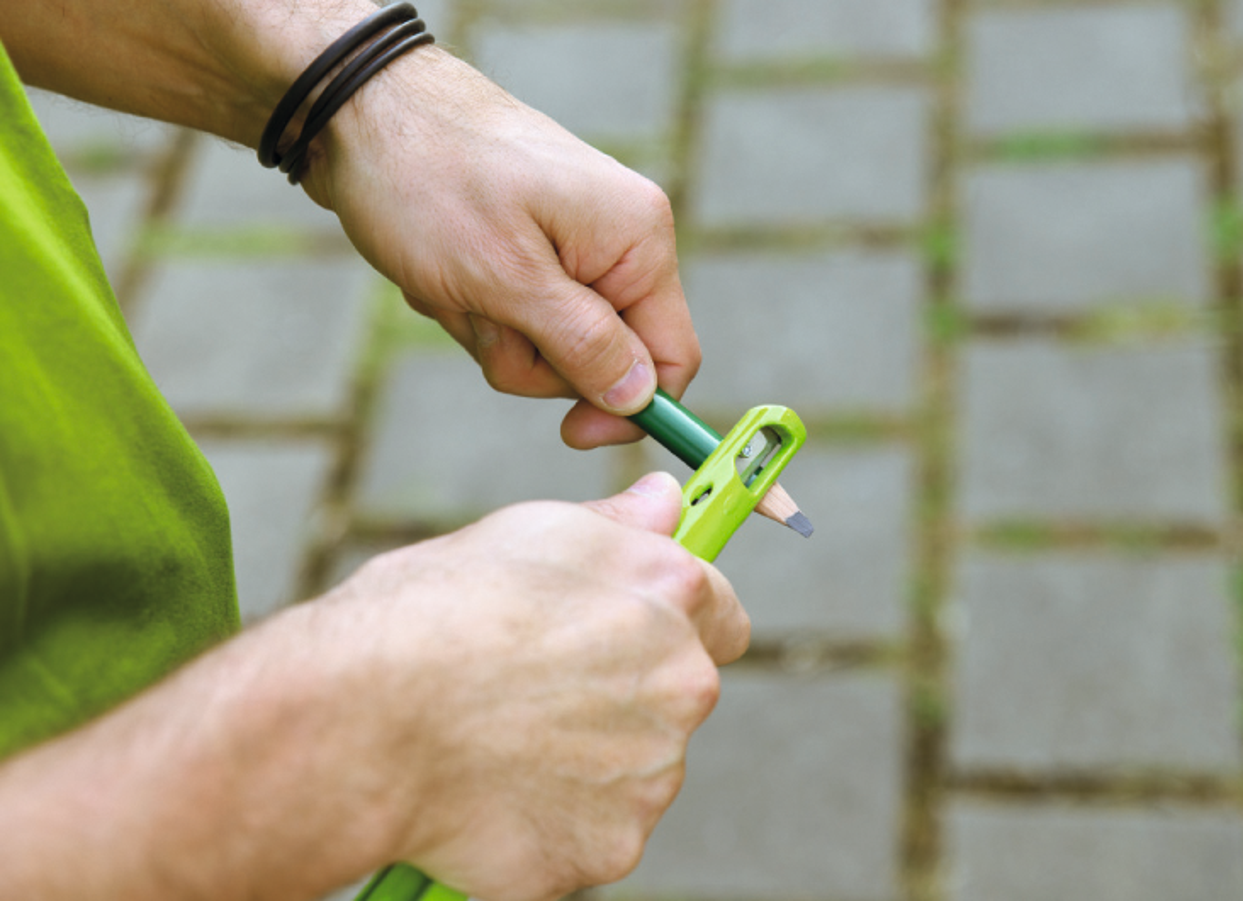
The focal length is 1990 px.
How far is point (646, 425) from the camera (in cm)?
62.1
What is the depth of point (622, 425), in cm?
63.5
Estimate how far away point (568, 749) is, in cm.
50.4
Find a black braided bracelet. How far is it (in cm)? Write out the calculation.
Pixel: (350, 85)
Opposite edges: (281, 170), (416, 19)
Size in the image = sqrt((416 - 281)^2 + (170 - 19)^2) = 203 px
True size: about 6.3 cm
Depth = focal length * true size / size in the image = 1990 * 6.3 / 203 = 61.8 cm
